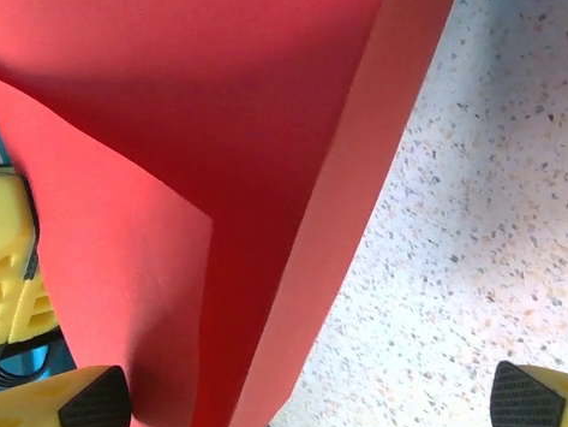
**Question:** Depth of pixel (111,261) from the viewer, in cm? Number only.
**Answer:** 9.6

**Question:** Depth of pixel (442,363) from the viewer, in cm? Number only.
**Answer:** 21.8

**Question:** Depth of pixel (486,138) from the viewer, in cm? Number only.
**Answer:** 18.6

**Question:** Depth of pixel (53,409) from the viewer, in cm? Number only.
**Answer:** 7.3

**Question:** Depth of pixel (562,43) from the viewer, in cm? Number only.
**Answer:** 15.3

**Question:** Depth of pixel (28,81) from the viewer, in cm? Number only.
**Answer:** 9.8

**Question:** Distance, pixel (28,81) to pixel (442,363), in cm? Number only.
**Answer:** 20.0

